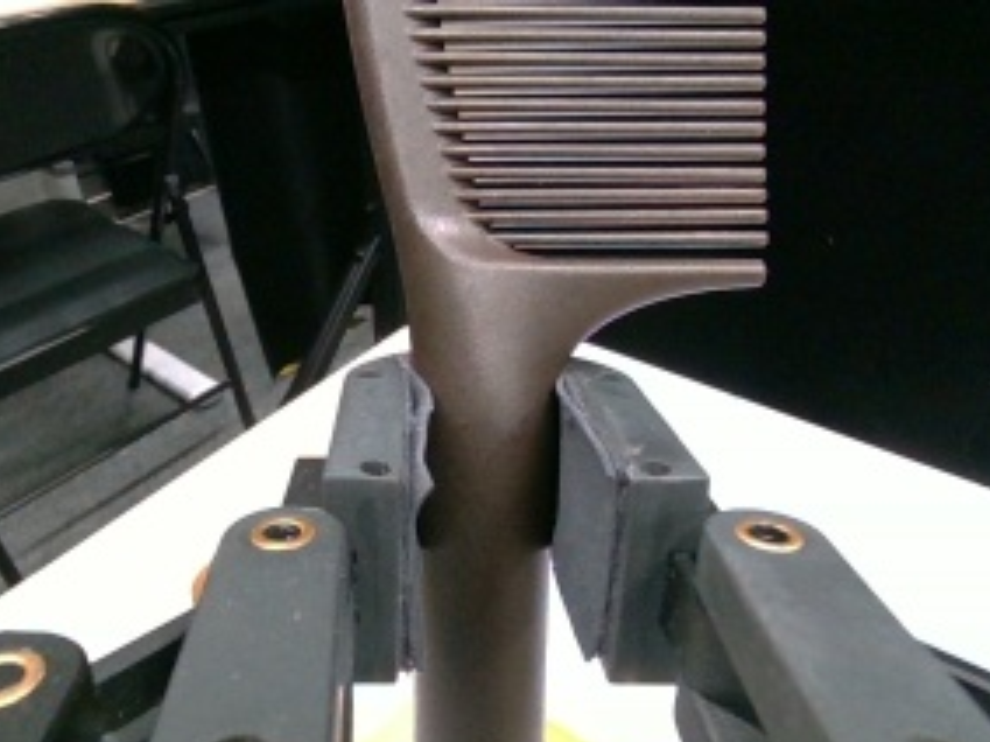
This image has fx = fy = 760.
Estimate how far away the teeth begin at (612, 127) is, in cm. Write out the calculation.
True span ≈ 4.2 cm
Opposite edges: (435, 127), (764, 127)
Span in pixels = 764 − 435 = 329 px
Distance = focal length × true span / span in pixels = 760 × 4.2 / 329 = 9.7 cm
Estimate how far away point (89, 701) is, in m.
0.06
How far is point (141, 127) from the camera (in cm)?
103.6
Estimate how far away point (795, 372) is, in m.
1.05
